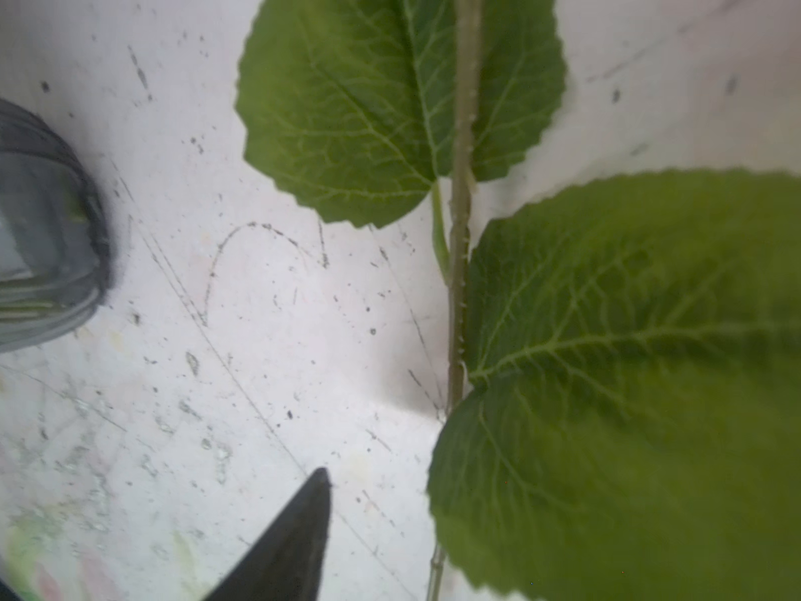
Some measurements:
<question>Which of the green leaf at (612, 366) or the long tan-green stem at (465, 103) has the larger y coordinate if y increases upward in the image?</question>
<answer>the long tan-green stem</answer>
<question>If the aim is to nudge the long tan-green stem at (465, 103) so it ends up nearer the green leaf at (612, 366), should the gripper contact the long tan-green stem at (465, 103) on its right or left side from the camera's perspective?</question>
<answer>left</answer>
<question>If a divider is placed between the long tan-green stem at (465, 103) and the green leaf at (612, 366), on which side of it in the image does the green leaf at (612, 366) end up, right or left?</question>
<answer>right</answer>
